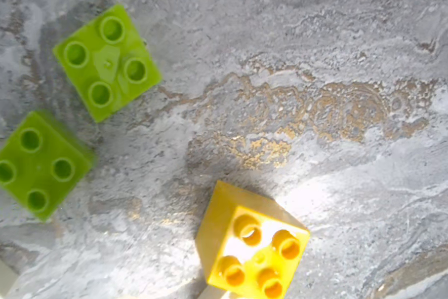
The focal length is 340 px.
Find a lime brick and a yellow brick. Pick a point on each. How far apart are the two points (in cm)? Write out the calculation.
Lime brick: at (105, 58), depth ≈ 13.2 cm
Yellow brick: at (249, 240), depth ≈ 12.9 cm
Offset in the image plane ≈ 8.5 cm
Depth offset = 13.2 - 12.9 = 0.3 cm
Distance = √(offset in the image plane² + depth offset²) = √(8.5² + 0.3²) = 8.5 cm
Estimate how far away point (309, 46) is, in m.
0.152
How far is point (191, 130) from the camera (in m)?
0.158
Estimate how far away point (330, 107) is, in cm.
15.8
